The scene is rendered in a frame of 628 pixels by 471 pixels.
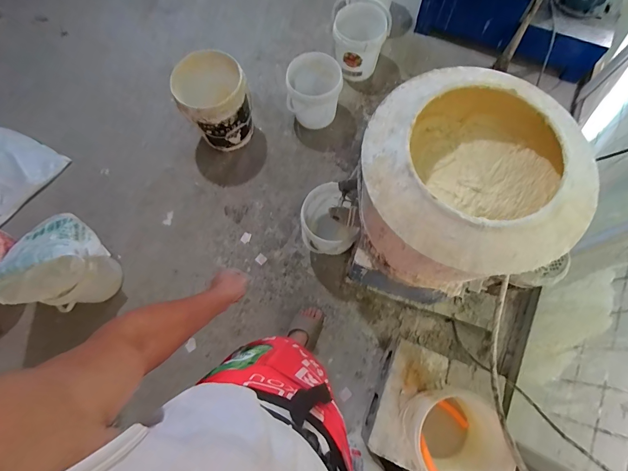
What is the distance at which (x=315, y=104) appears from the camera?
1.551 metres

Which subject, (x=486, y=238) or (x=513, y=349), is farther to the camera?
(x=513, y=349)

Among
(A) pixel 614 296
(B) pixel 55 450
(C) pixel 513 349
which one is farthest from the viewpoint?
(C) pixel 513 349

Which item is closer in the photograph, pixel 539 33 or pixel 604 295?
pixel 604 295

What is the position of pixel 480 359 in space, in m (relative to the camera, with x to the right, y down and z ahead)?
(0.680, 0.509, 1.345)

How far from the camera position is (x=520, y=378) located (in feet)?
4.135

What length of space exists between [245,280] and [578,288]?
3.886 feet

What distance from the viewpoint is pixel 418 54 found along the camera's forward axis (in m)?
1.913

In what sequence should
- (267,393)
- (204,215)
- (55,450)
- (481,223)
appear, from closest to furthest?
(55,450), (267,393), (481,223), (204,215)

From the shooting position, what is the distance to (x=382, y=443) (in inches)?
43.99

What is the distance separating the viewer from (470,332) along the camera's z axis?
1401 mm

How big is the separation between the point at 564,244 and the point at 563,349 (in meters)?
0.720

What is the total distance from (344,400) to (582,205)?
3.604 ft

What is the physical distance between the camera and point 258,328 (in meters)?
1.440

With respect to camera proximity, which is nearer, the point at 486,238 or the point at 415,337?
the point at 486,238

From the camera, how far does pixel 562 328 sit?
3.775 feet

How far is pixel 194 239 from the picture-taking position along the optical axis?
1.596 m

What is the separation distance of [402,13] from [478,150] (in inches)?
62.28

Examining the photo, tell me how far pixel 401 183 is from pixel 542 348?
1.004 meters

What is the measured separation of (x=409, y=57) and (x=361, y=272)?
1.410 metres

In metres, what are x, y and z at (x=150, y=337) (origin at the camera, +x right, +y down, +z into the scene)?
(-0.209, 0.131, 0.420)

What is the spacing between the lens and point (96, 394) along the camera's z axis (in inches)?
9.91

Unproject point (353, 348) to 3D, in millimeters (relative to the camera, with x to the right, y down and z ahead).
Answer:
(170, 483, 1401)
